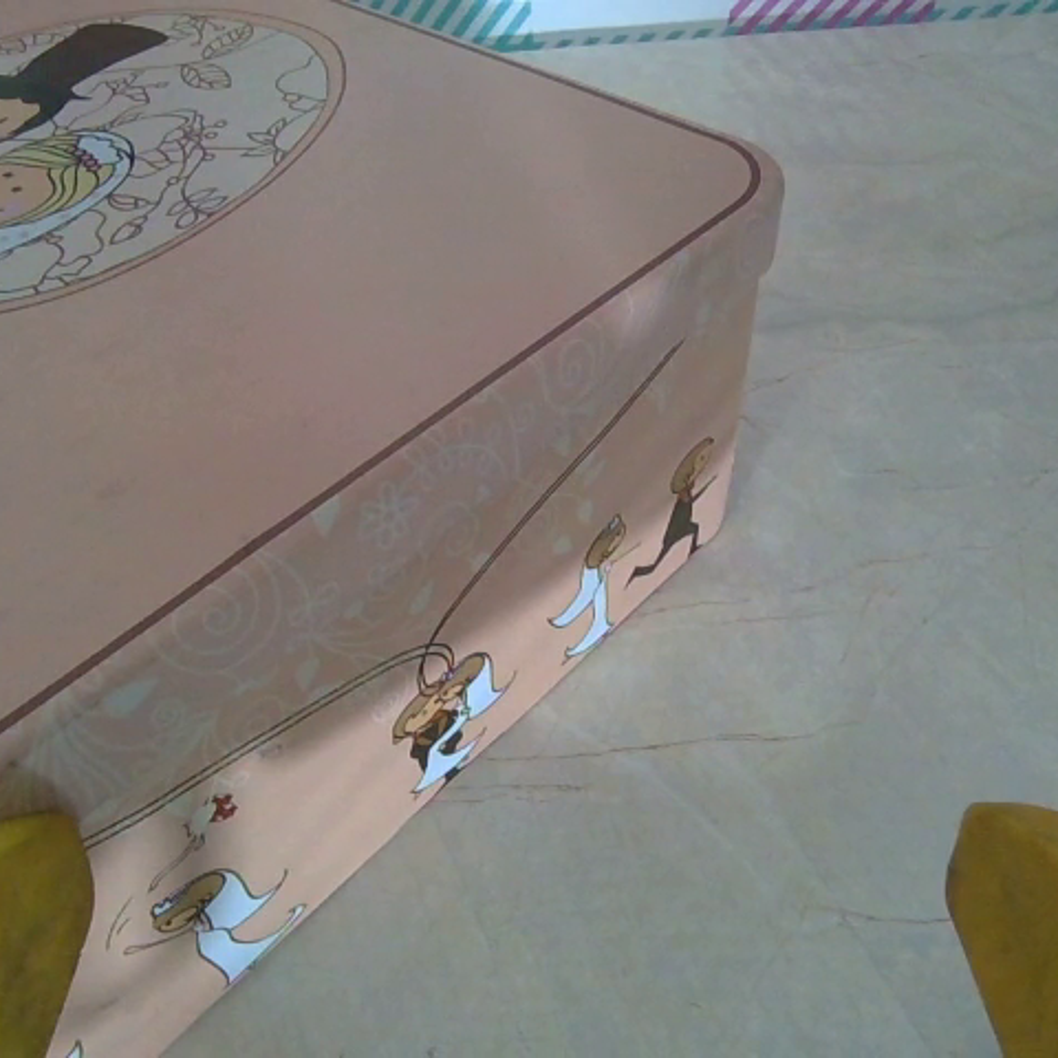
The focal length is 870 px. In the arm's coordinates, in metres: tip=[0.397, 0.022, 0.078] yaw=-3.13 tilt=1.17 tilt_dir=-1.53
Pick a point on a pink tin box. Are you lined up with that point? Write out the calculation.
Pink tin box: pixel (360, 331)
Where the gripper would land if lowered straight down: (549, 1002)
Offset right in the image ≈ -0.019 m
Offset up in the image ≈ 0.067 m
Image right, in the arm's axes = (cos(yaw), sin(yaw)) = (cos(-3.13), sin(-3.13)) = (-1.000, -0.012)
Image up, in the arm's axes = (-sin(yaw), cos(yaw)) = (0.012, -1.000)
Move = offset right × image right + offset up × image up = -0.019 × (-1.000, -0.012) + 0.067 × (0.012, -1.000) = (0.020, -0.067) m
Goal = tip + move = (0.397, 0.022) + (0.020, -0.067) = (0.417, -0.045) m
Distance to move = √(0.020² + (-0.067)²) = 0.070 m
Lined up (within 0.02 m)? 0.070 ≥ 0.02, so no
